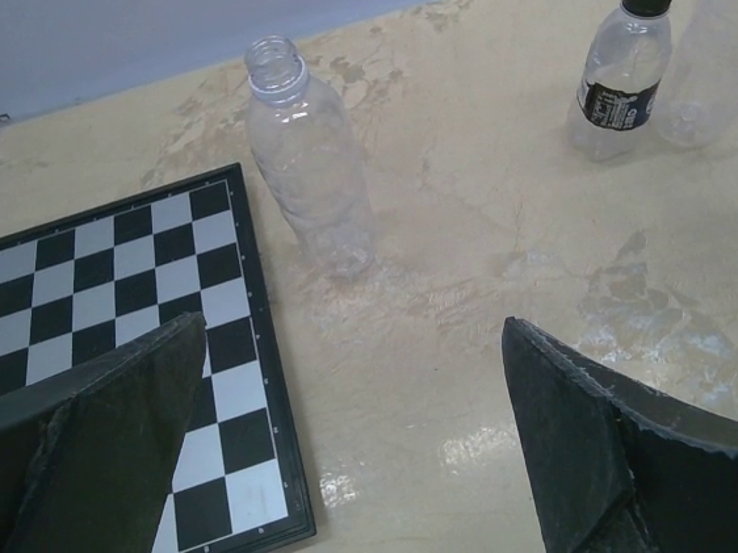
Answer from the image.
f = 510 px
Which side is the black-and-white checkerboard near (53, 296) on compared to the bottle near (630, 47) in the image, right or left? left
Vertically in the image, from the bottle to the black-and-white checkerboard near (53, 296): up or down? down
